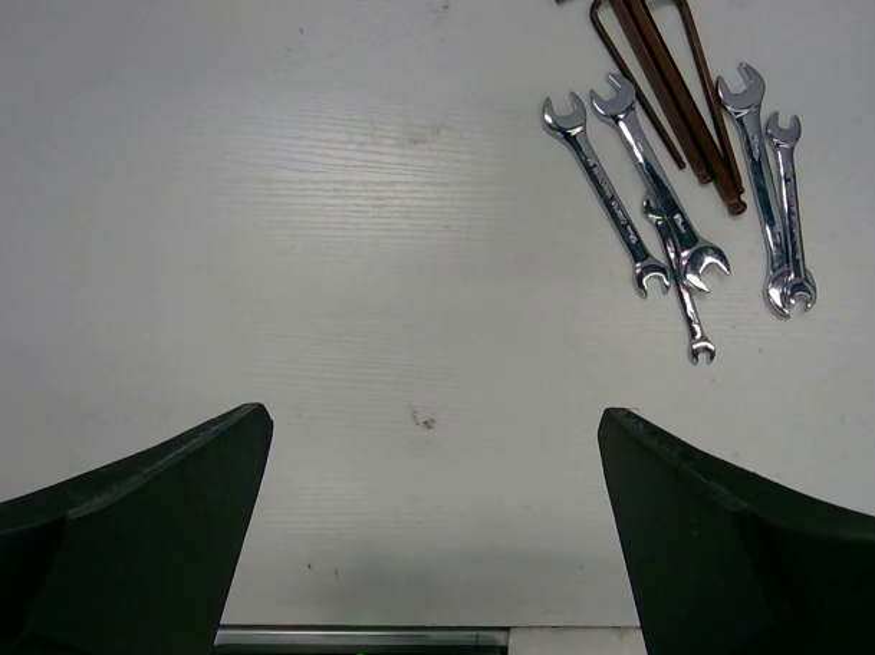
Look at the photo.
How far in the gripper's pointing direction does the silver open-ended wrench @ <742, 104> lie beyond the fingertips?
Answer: The approach-axis offset between the TCP and the silver open-ended wrench @ <742, 104> is 282 millimetres.
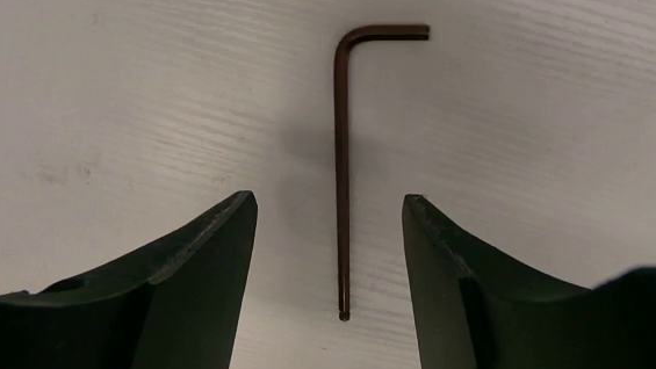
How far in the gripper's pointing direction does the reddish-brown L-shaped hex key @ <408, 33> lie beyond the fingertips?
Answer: The approach-axis offset between the TCP and the reddish-brown L-shaped hex key @ <408, 33> is 40 millimetres.
